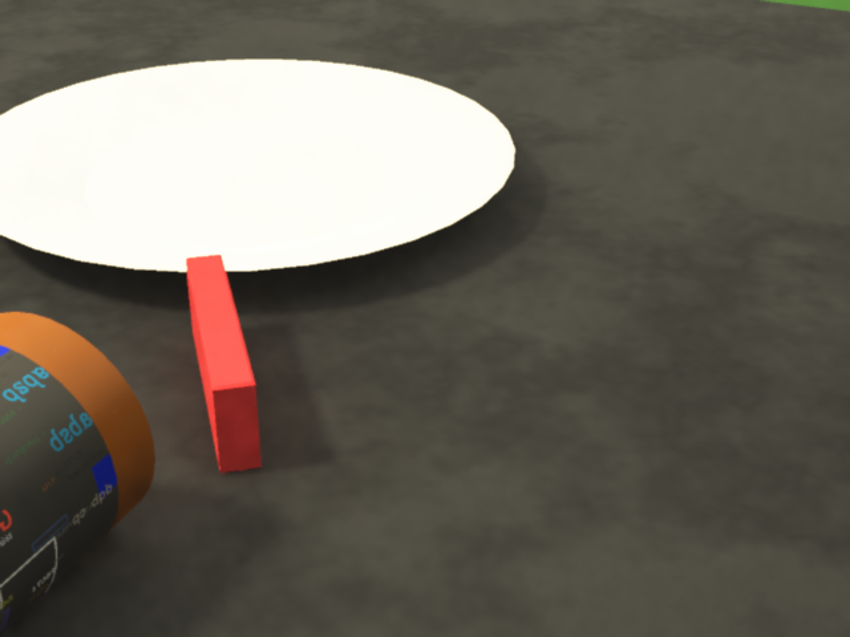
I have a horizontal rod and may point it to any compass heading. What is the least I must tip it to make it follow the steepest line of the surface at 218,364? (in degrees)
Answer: 1
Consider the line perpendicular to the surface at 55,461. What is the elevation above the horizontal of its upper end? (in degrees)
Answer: 28
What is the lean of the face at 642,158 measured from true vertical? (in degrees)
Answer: 90
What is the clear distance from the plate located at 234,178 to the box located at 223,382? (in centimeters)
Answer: 0.7
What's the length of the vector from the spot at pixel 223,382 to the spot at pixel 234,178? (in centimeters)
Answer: 20.3
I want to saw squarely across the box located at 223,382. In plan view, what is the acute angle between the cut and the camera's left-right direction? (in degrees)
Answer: 16
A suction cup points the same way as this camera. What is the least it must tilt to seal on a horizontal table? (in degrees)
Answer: 60
